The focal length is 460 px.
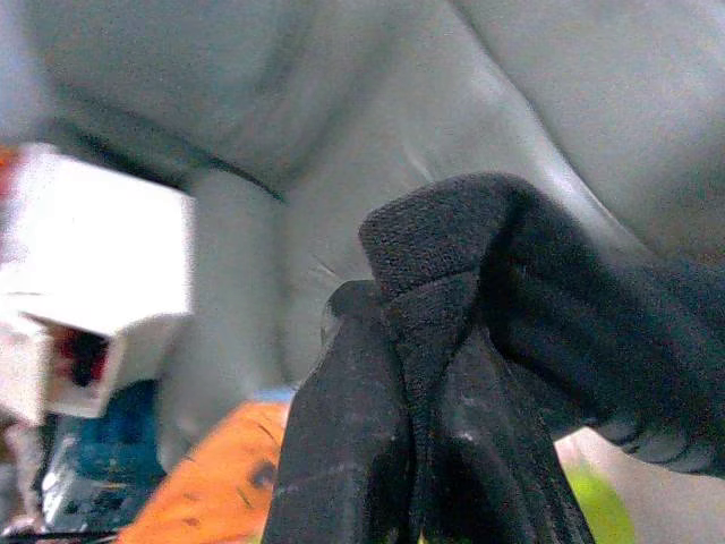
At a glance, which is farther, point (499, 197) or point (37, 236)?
point (37, 236)

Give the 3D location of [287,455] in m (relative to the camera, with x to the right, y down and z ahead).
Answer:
(-0.010, 0.023, 0.057)

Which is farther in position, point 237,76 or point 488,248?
point 237,76

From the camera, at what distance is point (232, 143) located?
85.4 centimetres

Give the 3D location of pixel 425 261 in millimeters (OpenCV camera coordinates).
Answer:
(8, -1, 65)

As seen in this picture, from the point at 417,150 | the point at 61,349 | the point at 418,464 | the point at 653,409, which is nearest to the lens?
the point at 418,464

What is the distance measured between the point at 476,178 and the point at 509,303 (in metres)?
0.029

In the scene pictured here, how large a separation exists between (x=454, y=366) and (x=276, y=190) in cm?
91.2

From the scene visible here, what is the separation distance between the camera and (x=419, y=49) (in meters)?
0.692

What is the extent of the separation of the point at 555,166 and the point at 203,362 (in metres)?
0.613

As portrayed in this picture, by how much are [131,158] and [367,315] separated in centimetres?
105.7

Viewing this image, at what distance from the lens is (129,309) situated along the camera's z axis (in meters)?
0.767

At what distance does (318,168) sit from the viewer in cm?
85.7

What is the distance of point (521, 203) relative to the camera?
7.4 cm

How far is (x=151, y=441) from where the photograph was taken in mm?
917

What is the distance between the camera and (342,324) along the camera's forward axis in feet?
0.237

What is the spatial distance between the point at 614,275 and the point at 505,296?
21 mm

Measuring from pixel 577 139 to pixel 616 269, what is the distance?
0.407 meters

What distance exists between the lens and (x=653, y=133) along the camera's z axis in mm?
389

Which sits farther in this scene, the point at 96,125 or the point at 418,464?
the point at 96,125

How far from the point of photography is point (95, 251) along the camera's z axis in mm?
790

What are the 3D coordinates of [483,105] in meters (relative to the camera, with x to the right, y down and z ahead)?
(0.141, -0.201, 0.557)

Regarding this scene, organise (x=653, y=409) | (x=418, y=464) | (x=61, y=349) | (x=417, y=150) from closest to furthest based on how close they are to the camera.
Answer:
(x=418, y=464) → (x=653, y=409) → (x=417, y=150) → (x=61, y=349)
